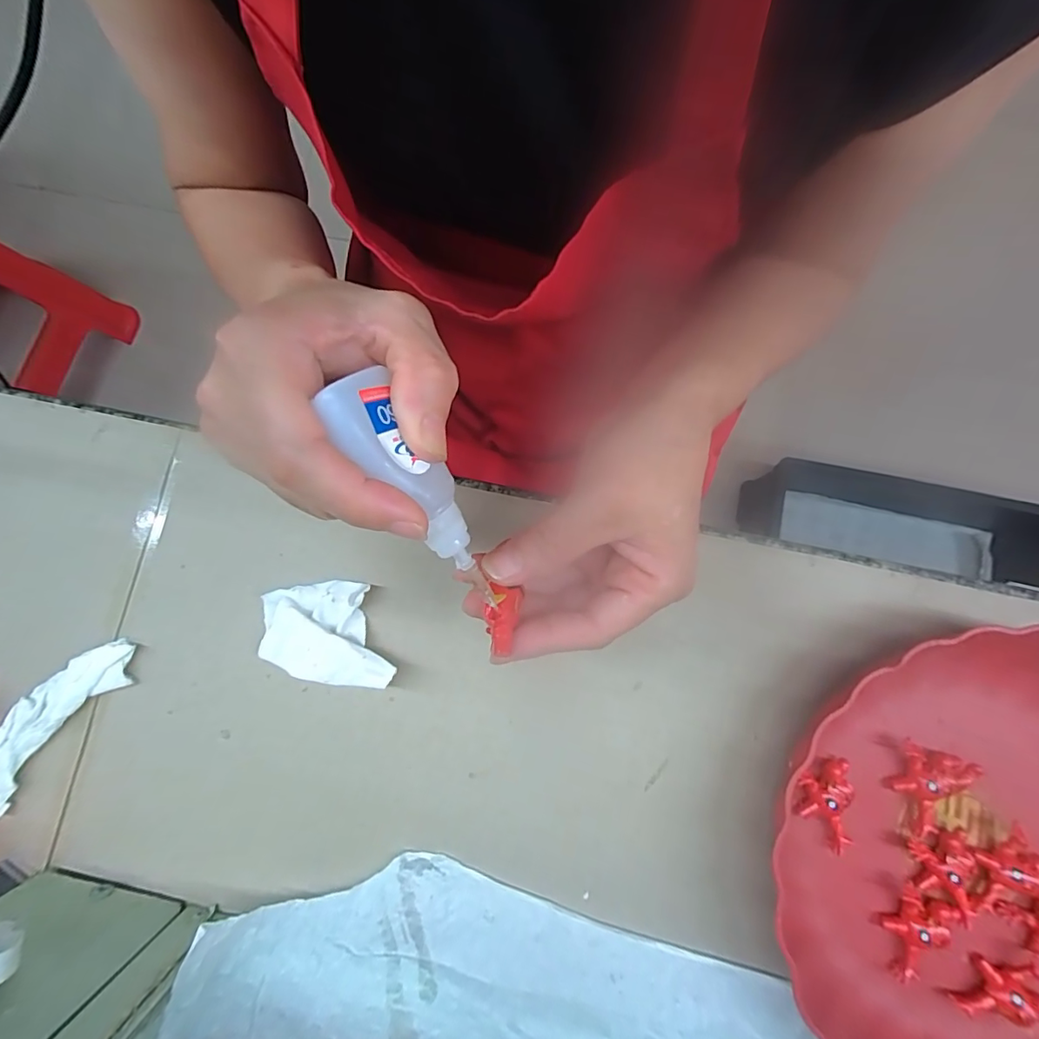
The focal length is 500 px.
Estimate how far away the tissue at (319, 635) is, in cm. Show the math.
Endpoints: (259, 657), (384, 658)
True size ~ 7.4 cm
Size in the image = sqrt((384 - 259)**2 + (658 - 657)**2) = 125 px
Depth = focal length * true size / size in the image = 500 * 7.4 / 125 = 29.6 cm
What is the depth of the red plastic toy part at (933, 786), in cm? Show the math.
Endpoints: (975, 764), (910, 831)
True size ~ 5.2 cm
Size in the image = sqrt((975 - 910)**2 + (831 - 764)**2) = 93 px
Depth = focal length * true size / size in the image = 500 * 5.2 / 93 = 28.0 cm
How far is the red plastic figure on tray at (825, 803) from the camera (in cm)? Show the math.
Endpoints: (842, 757), (835, 852)
True size ~ 5.3 cm
Size in the image = sqrt((842 - 835)**2 + (852 - 757)**2) = 95 px
Depth = focal length * true size / size in the image = 500 * 5.3 / 95 = 27.9 cm
